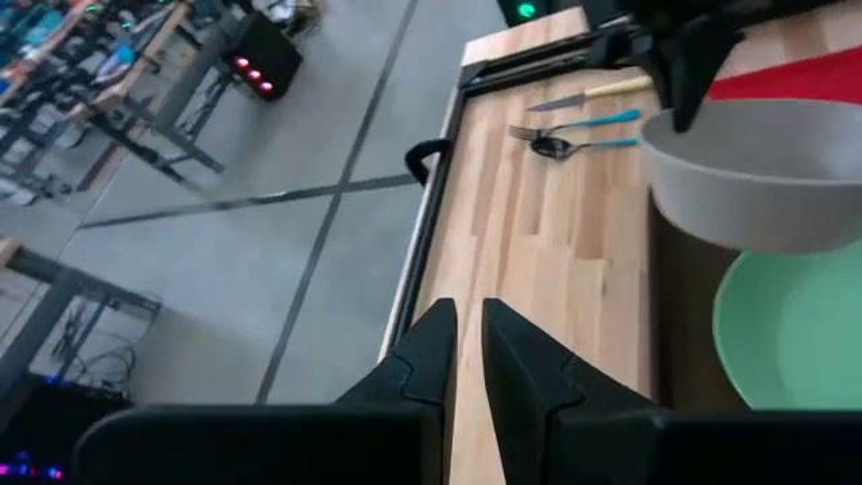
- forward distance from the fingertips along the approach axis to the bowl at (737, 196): 0.148 meters.
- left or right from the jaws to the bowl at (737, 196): Right.
